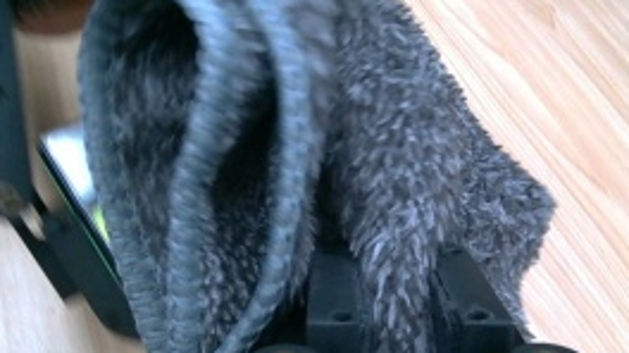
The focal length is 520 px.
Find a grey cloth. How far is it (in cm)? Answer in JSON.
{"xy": [279, 122], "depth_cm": 8.4}
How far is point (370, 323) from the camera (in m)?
0.09
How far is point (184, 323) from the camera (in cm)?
8.7
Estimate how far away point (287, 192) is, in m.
0.08
